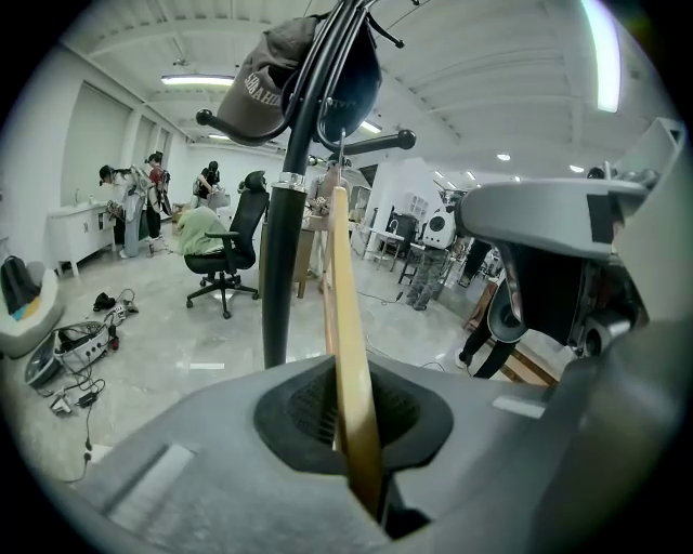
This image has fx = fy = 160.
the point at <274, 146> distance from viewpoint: 4.1 m
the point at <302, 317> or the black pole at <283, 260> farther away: The point at <302, 317>
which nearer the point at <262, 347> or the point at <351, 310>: The point at <351, 310>
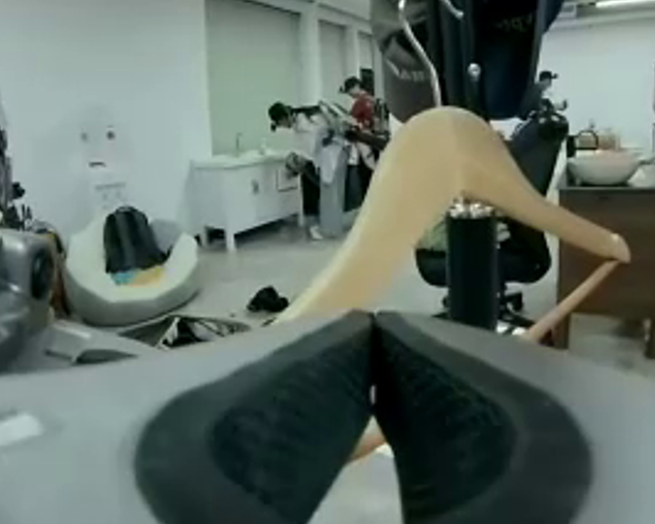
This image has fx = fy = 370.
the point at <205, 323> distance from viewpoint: 2.0 m
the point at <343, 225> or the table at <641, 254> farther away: The point at <343, 225>
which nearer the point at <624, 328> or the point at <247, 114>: The point at <624, 328>
